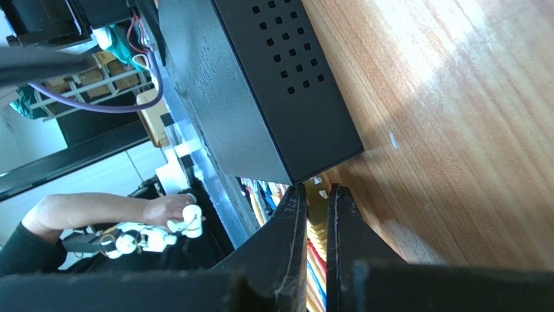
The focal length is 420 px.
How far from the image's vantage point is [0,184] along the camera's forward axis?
4.083 metres

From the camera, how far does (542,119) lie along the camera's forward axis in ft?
0.204

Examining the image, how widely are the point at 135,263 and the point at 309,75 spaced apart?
1022mm

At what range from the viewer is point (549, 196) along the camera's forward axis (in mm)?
67

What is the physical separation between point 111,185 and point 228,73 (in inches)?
173.81

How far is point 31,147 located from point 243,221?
4.589 m

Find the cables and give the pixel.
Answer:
(317, 290)

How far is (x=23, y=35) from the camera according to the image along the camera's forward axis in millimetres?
475

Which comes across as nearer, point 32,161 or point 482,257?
point 482,257

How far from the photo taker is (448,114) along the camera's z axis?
0.083 m

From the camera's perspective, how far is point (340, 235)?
0.311 feet

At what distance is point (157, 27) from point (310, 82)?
1.396ft

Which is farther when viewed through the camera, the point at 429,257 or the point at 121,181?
the point at 121,181

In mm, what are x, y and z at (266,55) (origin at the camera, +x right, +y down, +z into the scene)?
(-3, -29, 122)

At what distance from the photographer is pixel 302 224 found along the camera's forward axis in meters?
0.104

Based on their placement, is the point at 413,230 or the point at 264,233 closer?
the point at 264,233

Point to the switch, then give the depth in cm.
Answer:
(247, 58), 12.2 cm

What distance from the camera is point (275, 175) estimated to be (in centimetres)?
13.8

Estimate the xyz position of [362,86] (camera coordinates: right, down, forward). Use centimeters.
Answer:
(2.3, -1.9, 11.2)
